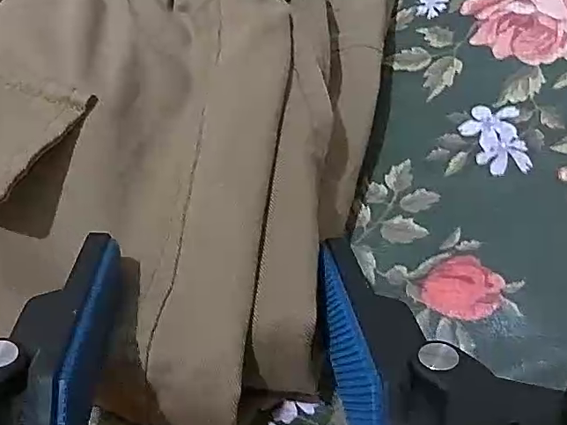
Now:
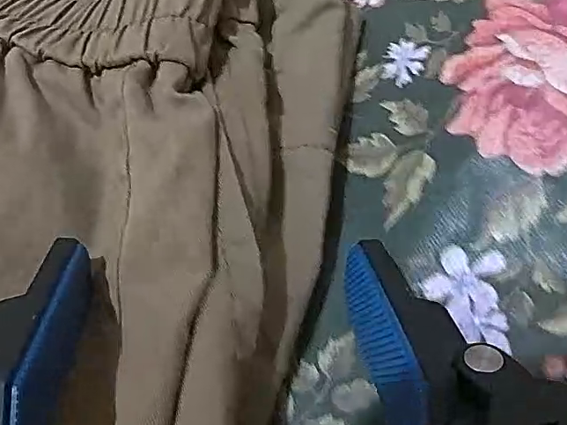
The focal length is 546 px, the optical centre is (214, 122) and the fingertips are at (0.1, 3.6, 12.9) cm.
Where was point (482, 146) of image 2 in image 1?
[496, 51]
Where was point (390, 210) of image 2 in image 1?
[430, 90]
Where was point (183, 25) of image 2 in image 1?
out of view
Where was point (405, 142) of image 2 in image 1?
[437, 52]
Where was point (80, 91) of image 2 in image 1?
[169, 2]
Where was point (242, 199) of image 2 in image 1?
[315, 61]
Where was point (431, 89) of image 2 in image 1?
[454, 19]
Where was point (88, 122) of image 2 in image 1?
[179, 20]
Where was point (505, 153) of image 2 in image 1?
[512, 54]
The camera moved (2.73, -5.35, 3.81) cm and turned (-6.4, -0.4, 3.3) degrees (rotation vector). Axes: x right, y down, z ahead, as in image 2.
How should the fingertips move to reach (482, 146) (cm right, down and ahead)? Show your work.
Same point in image 1: (496, 51)
Lens distortion: too large to triangulate
Depth ≈ 12.1 cm
Right of the camera ≈ 6.5 cm
Down from the camera ≈ 0.6 cm
From the fingertips = (right, down, depth) − fingertips = (6.5, 0.6, 12.1) − (0.1, 3.6, 12.9) = (6.4, -3.0, -0.8) cm
If I closed now, would that point be between the fingertips? no
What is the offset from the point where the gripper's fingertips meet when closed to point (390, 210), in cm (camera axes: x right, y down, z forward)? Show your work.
Same point in image 1: (430, 90)
Lens distortion: significant, but it mostly cancels in the depth
Corrected for the turn = (430, 90) rotated by (6.4, 0.4, -3.3) degrees = (434, 15)
Parallax in y = 15 − 210 = -195 px
Pixels from centre = 15 − 122 = -107 px
Depth = (focal length × move down − pixels from centre × move ahead) / parallax = (546 × (-5.35) − (-107) × 3.81) / (-195) = (-2921.1 − (-407.67)) / (-195) = -2513.43 / (-195) = 12.9 cm
Right of the camera ≈ 4.4 cm
Down from the camera ≈ 2.2 cm
From the fingertips = (right, down, depth) − fingertips = (4.4, 2.2, 12.9) − (0.1, 3.6, 12.9) = (4.3, -1.4, 0.0) cm
If I closed now, would that point be between the fingertips? maybe
